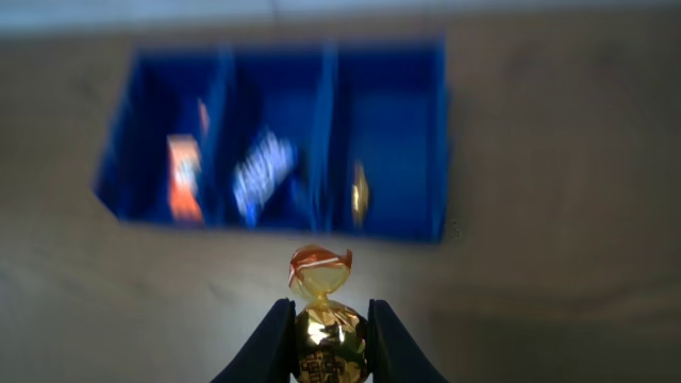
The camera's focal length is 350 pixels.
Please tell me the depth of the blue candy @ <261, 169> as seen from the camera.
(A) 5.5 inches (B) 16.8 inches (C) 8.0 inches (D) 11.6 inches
D

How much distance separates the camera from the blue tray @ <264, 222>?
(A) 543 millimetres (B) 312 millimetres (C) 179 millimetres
B

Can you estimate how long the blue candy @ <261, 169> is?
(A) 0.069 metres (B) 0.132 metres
A

